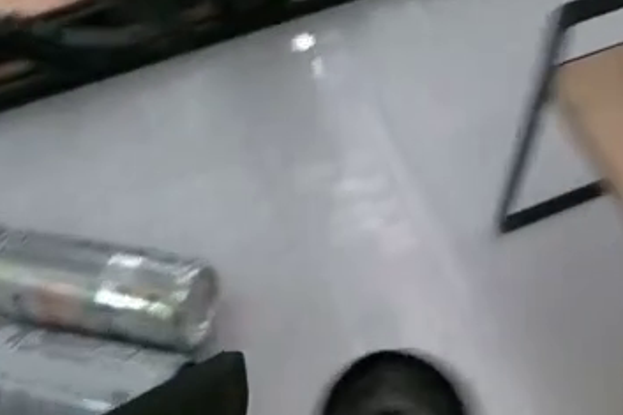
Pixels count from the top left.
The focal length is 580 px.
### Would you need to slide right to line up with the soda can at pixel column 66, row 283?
No.

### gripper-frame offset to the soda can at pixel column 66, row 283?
7.8 inches left, 2.3 inches down and 8.3 inches forward.

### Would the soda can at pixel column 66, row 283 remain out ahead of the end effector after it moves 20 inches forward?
No.

